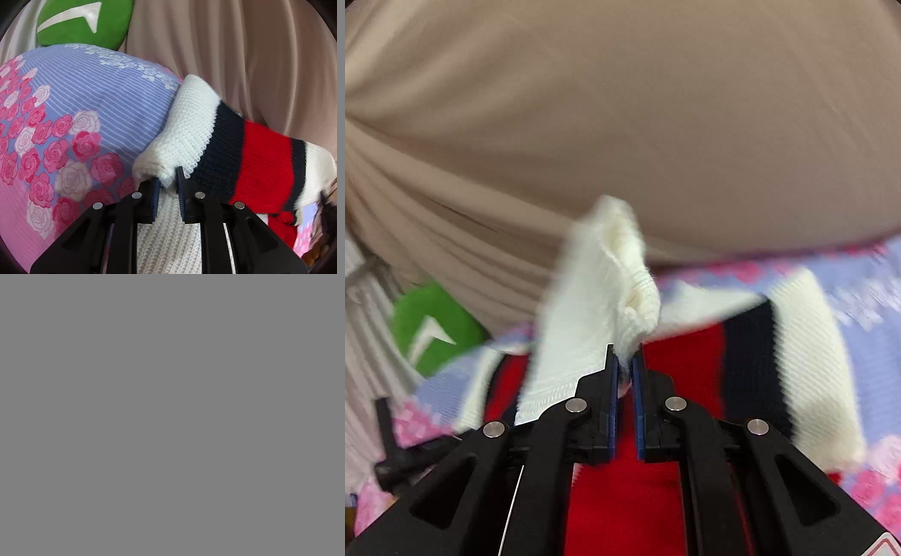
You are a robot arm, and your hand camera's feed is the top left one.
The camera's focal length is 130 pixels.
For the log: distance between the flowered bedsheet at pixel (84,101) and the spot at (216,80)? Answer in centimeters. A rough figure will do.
approx 29 cm
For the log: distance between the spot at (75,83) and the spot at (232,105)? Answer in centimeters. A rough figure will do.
approx 36 cm
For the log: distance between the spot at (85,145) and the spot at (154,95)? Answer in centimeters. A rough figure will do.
approx 11 cm
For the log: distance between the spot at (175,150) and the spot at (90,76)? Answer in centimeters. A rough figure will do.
approx 16 cm
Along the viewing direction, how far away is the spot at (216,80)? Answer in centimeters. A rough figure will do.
Estimated at 29 cm.
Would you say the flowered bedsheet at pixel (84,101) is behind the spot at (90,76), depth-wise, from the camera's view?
no
